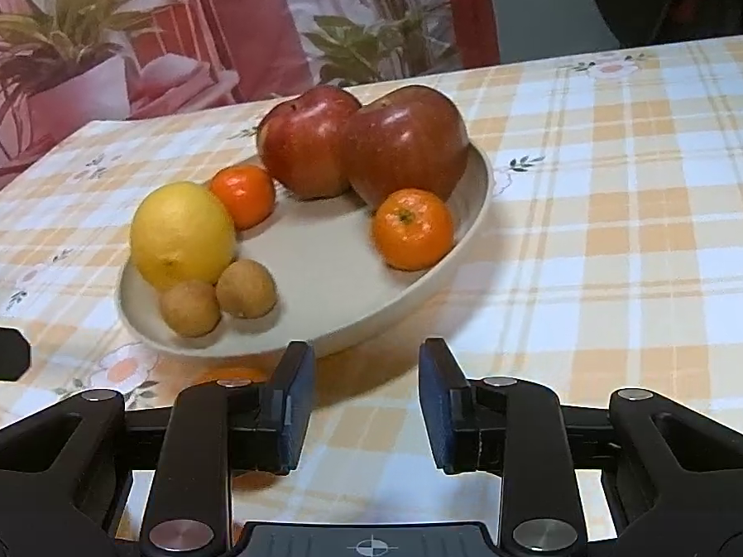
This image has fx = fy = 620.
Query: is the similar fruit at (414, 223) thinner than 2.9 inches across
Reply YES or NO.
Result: YES.
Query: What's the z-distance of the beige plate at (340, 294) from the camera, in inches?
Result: Roughly 10.9 inches.
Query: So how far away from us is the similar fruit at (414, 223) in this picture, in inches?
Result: Roughly 10.3 inches.
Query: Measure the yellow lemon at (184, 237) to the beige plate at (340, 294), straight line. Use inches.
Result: Roughly 3.1 inches.
